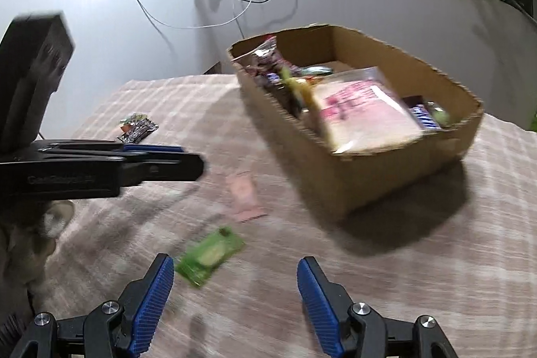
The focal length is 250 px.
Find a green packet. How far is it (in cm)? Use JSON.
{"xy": [210, 254], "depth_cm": 16.5}
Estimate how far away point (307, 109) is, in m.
0.187
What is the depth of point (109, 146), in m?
0.170
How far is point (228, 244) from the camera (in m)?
0.168
